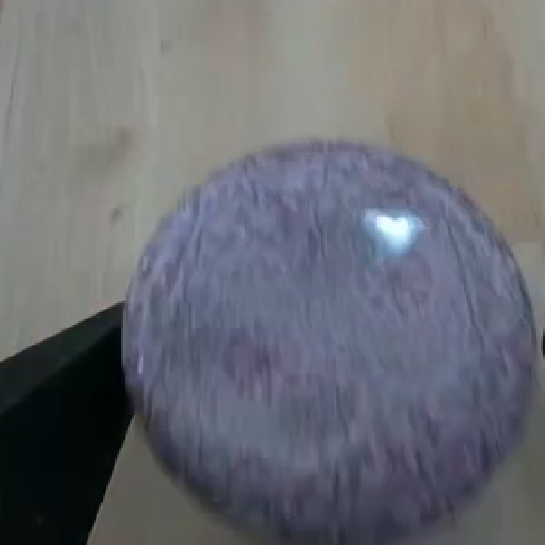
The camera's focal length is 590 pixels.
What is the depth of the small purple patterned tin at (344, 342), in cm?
8.7
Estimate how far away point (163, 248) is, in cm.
9.1
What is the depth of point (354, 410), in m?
0.08
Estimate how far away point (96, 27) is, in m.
0.17
